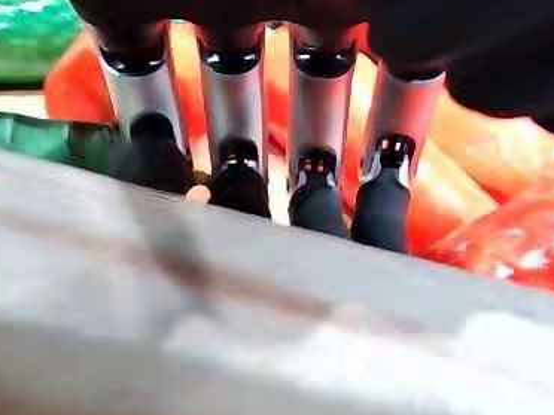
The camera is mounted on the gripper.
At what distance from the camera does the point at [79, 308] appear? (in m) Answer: Around 0.048m.
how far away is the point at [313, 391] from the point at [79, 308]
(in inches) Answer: I'd say 1.1in.
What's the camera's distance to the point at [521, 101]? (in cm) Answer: Somewhere near 6.3cm.
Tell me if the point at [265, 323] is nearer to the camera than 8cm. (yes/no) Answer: yes
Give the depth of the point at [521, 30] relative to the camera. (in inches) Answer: That's 2.1in.
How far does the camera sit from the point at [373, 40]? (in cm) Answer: Close to 6.5cm.
